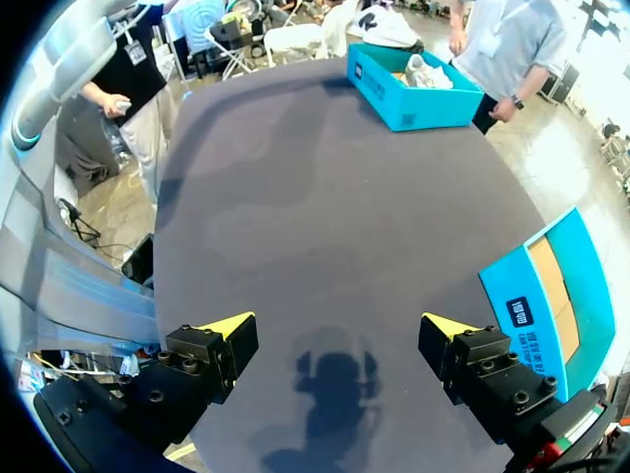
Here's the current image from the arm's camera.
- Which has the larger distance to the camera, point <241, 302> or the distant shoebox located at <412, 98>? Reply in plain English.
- Of point <241, 302> and the distant shoebox located at <412, 98>, the one farther from the camera is the distant shoebox located at <412, 98>.
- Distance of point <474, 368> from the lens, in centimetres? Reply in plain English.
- Looking through the camera, point <474, 368> is about 5.6 cm away.
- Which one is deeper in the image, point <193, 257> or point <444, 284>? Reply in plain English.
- Between point <444, 284> and point <193, 257>, the greater distance from the camera belongs to point <193, 257>.
